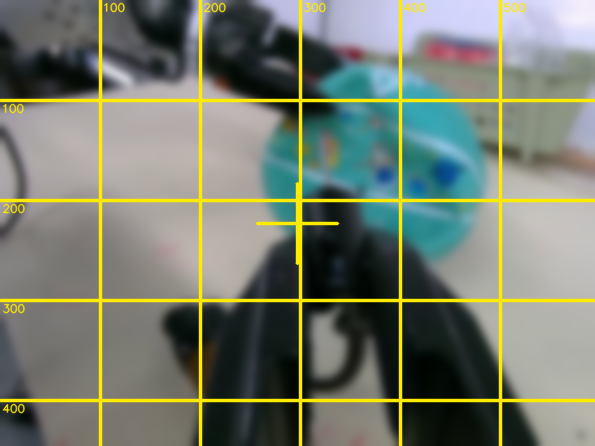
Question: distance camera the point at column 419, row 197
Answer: 26.0 centimeters

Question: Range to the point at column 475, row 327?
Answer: 6.3 centimeters

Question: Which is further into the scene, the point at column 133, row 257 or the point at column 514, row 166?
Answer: The point at column 514, row 166

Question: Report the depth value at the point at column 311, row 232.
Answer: 8.8 centimeters

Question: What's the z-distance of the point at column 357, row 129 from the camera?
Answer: 27.6 centimeters

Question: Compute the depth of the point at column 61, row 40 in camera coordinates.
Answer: 25.3 centimeters

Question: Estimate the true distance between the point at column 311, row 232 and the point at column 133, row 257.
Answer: 28.3 centimeters

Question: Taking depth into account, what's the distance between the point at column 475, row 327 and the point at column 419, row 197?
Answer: 20.8 centimeters

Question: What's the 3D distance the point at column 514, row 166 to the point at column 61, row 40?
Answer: 51.5 centimeters

